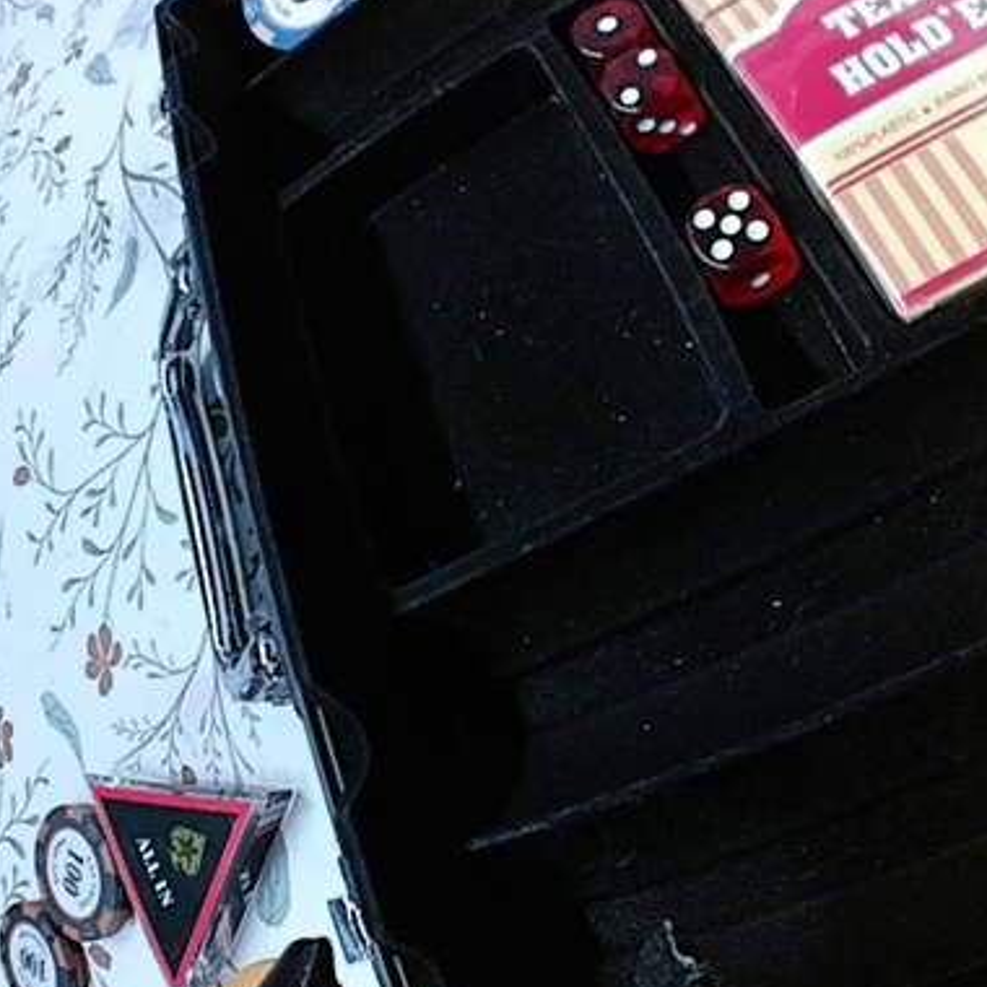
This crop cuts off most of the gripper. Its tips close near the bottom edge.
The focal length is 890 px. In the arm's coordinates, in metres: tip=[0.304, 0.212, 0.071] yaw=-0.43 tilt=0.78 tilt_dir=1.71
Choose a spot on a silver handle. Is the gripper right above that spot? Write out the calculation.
Silver handle: pixel (214, 528)
Going straight down, the gripper lands at: (640, 880)
Offset right in the picture ≈ -0.100 m
Offset up in the picture ≈ 0.073 m
Picture right, in the arm's axes = (cos(yaw), sin(yaw)) = (cos(-0.43), sin(-0.43)) = (0.909, -0.417)
Picture up, in the arm's axes = (-sin(yaw), cos(yaw)) = (0.417, 0.909)
Move = offset right × picture right + offset up × picture up = -0.100 × (0.909, -0.417) + 0.073 × (0.417, 0.909) = (-0.060, 0.108) m
Target = tip + move = (0.304, 0.212) + (-0.060, 0.108) = (0.244, 0.320) m
Length of the move = √((-0.060)² + 0.108²) = 0.124 m
Lined up (within 0.02 m)? 0.124 ≥ 0.02, so no
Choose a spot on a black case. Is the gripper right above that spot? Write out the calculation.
Black case: pixel (809, 629)
Going straight down, the gripper lands at: (640, 880)
Offset right in the picture ≈ 0.030 m
Offset up in the picture ≈ 0.042 m
Picture right, in the arm's axes = (cos(yaw), sin(yaw)) = (cos(-0.43), sin(-0.43)) = (0.909, -0.417)
Picture up, in the arm's axes = (-sin(yaw), cos(yaw)) = (0.417, 0.909)
Move = offset right × picture right + offset up × picture up = 0.030 × (0.909, -0.417) + 0.042 × (0.417, 0.909) = (0.045, 0.026) m
Target = tip + move = (0.304, 0.212) + (0.045, 0.026) = (0.349, 0.238) m
Length of the move = √(0.045² + 0.026²) = 0.052 m
Lined up (within 0.02 m)? 0.052 ≥ 0.02, so no
